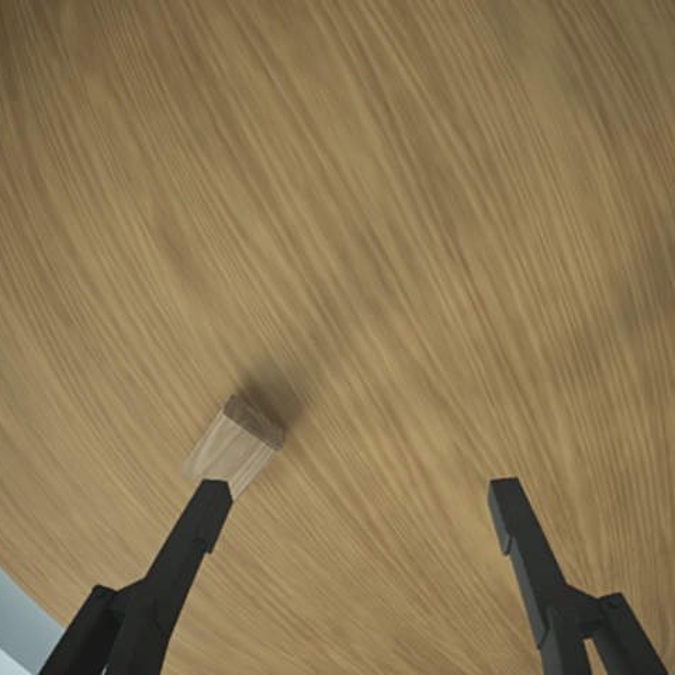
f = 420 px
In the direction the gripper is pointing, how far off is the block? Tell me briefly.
Roughly 1.3 centimeters ahead of the tips.

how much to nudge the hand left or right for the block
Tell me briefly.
Approximately 4.7 centimeters to the left.

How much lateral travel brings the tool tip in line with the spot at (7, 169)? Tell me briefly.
Probably 15.7 centimeters to the left.

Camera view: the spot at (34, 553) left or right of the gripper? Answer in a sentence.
I'm going with left.

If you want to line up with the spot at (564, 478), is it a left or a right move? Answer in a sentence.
I'd say right.

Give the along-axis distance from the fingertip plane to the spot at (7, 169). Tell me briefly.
Looks like 2.6 centimeters.

